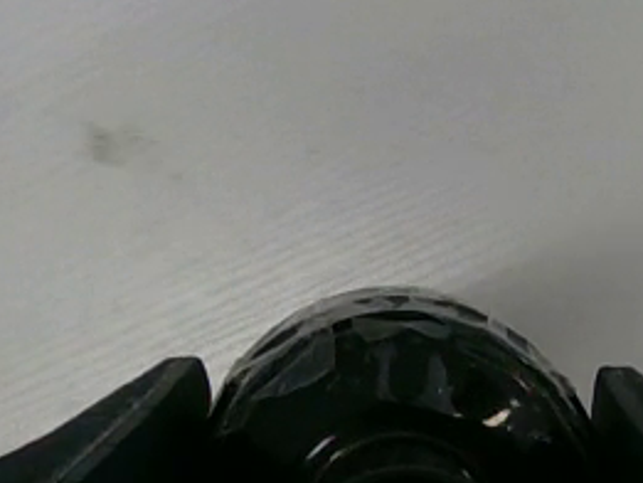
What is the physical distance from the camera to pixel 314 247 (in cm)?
27.6

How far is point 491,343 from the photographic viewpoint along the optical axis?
121 millimetres

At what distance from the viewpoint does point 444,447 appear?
0.109 m

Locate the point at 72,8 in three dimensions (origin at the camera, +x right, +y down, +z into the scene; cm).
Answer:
(-7.1, -6.7, 28.9)

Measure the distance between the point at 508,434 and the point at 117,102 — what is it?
0.200 m

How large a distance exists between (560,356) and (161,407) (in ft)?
0.542

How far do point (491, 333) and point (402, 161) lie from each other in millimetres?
156

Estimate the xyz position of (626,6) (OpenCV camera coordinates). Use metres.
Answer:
(0.089, -0.069, 0.275)

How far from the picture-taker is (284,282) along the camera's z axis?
275 millimetres

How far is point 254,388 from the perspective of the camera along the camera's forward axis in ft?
0.409

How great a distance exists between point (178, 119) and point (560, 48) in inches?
4.40

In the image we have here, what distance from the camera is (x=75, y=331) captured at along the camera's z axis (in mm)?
279

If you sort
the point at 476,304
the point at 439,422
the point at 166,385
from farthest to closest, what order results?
the point at 476,304
the point at 166,385
the point at 439,422

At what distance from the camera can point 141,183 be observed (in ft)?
0.925

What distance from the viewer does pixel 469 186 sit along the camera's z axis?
0.274 metres

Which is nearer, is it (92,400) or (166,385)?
(166,385)

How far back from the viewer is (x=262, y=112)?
28.1cm

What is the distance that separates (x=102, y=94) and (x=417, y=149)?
9.1cm

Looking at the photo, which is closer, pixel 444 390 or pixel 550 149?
pixel 444 390

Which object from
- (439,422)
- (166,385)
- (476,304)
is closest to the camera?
(439,422)

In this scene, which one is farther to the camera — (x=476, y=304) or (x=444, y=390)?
(x=476, y=304)

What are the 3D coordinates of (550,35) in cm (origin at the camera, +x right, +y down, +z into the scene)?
(6.7, -6.0, 27.6)
